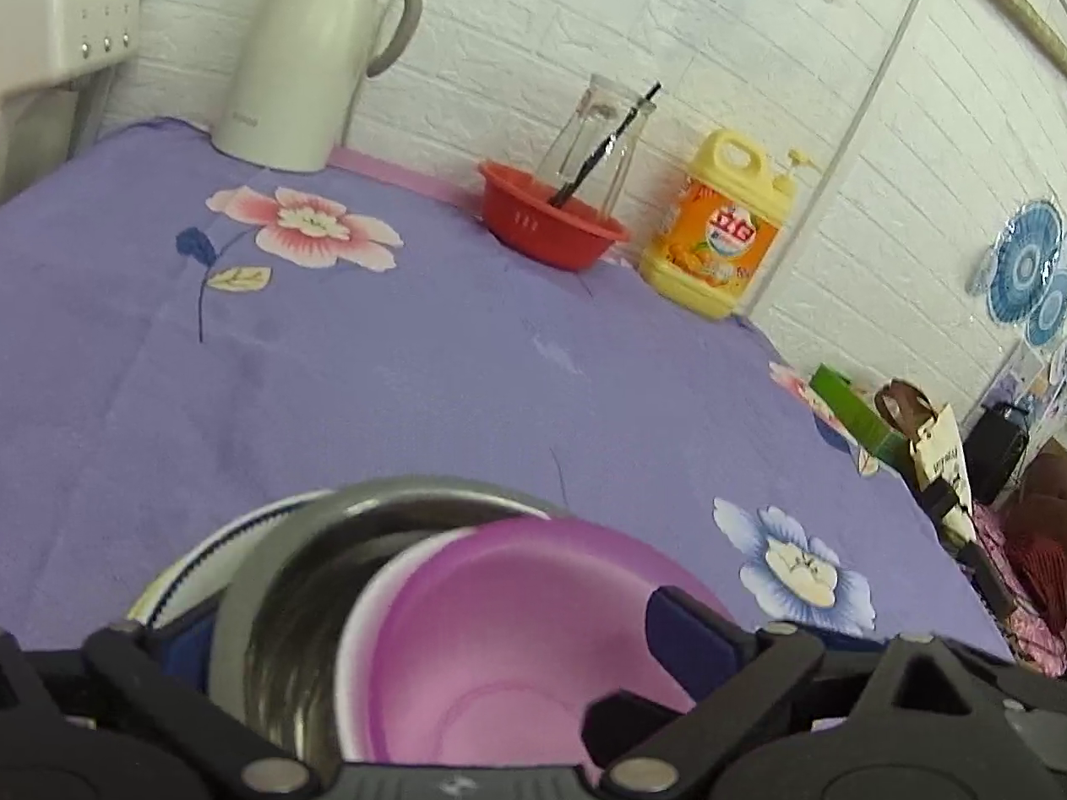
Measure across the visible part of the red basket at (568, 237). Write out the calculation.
Actual size ≈ 14.2 cm
Edges: (484, 191), (602, 253)
Size in pixels = sqrt((602 - 484)^2 + (253 - 191)^2) = 133 px
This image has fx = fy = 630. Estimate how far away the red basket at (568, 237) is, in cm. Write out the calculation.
Depth = focal length * actual size / size in pixels = 630 * 14.2 / 133 = 67.3 cm
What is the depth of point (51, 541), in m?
0.17
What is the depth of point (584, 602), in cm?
15.4
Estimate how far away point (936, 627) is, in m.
0.37
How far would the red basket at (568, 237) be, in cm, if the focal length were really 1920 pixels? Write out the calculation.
Depth = focal length * actual size / size in pixels = 1920 * 14.2 / 133 = 205.0 cm
